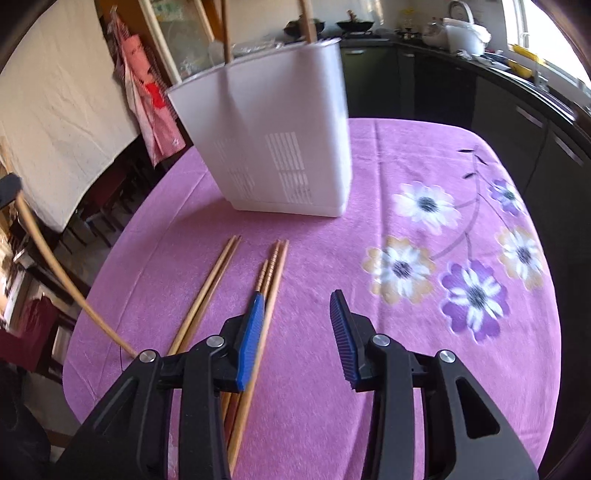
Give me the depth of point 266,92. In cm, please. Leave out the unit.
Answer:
12.8
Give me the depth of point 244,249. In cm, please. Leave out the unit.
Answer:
22.4
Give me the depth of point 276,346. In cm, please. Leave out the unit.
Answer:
15.9
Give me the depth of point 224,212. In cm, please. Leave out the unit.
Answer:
26.8
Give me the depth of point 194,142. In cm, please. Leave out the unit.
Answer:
18.7
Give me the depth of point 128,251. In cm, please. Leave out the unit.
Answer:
27.6
